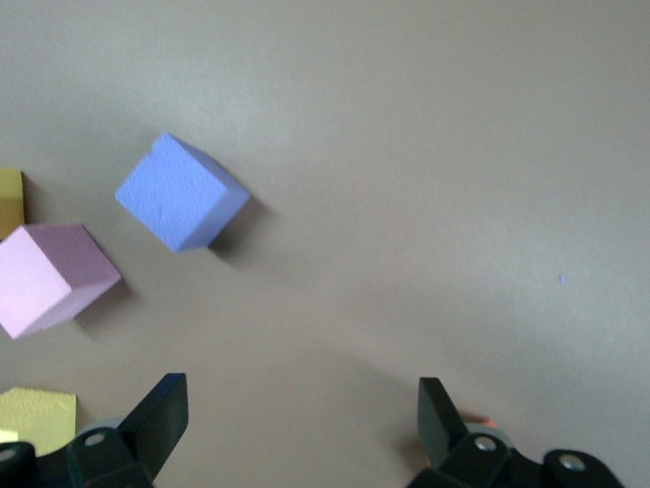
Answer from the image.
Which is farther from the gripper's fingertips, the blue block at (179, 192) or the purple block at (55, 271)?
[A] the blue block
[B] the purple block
[B] the purple block
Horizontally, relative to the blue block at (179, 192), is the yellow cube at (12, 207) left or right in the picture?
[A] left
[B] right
[A] left
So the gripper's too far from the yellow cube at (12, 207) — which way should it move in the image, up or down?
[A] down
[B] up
[B] up
